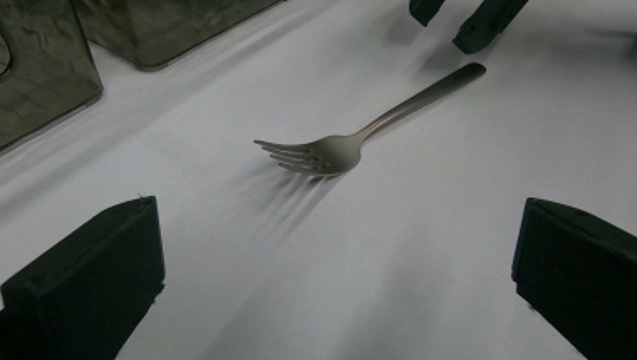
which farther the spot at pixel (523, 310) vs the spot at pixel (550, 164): spot at pixel (550, 164)
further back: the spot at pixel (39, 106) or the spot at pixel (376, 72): spot at pixel (376, 72)
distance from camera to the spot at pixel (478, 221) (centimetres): 17
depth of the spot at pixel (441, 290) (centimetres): 14
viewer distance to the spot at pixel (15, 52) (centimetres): 14
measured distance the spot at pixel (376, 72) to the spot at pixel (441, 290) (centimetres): 15
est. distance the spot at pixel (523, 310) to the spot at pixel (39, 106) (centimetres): 22
